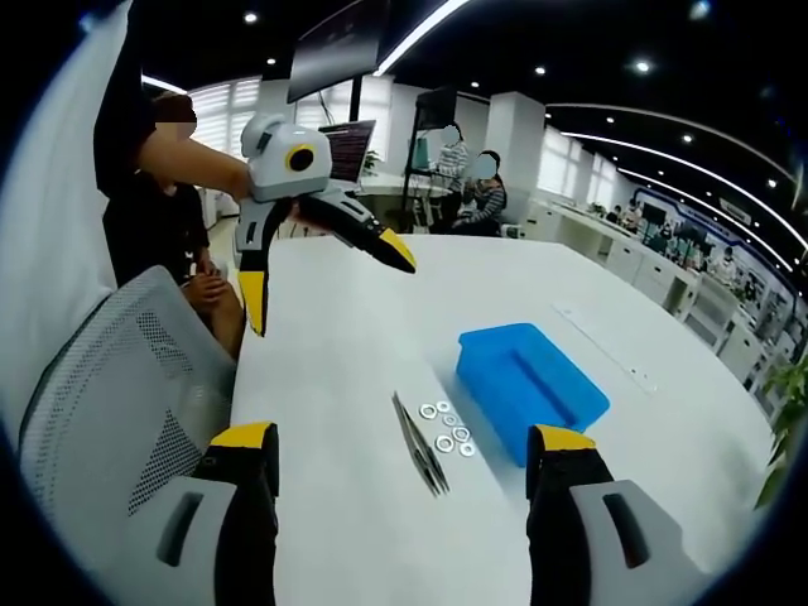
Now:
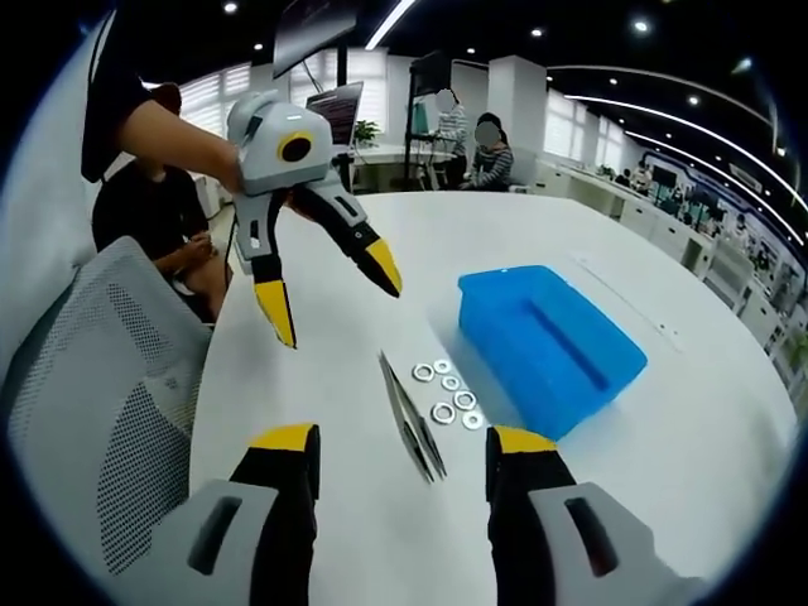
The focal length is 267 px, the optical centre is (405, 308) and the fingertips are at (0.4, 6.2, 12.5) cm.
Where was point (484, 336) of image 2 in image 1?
[477, 383]
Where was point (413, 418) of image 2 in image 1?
[422, 447]
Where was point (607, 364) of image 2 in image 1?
[577, 407]
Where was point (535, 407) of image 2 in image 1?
[516, 440]
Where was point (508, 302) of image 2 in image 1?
[498, 354]
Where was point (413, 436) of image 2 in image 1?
[423, 460]
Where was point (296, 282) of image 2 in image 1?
[300, 317]
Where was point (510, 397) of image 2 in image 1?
[497, 431]
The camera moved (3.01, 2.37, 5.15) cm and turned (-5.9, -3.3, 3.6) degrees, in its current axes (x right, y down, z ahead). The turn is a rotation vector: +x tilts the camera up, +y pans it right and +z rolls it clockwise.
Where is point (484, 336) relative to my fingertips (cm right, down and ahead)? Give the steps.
Same point in image 1: (477, 383)
Lens distortion: too large to triangulate
Estimated depth ≈ 22.4 cm
Right of the camera ≈ 6.8 cm
Down from the camera ≈ 2.5 cm
Offset = (right, down, depth) - fingertips = (6.8, 2.5, 22.4) - (0.4, 6.2, 12.5) = (6.4, -3.7, 9.9) cm
Would closing now pinch that exact spot? no
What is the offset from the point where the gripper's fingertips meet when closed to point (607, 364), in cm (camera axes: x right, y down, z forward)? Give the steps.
Same point in image 1: (577, 407)
Lens distortion: too large to triangulate
Estimated depth ≈ 19.7 cm
Right of the camera ≈ 19.3 cm
Down from the camera ≈ 5.4 cm
Offset = (right, down, depth) - fingertips = (19.3, 5.4, 19.7) - (0.4, 6.2, 12.5) = (18.9, -0.8, 7.2) cm
Would closing now pinch that exact spot? no
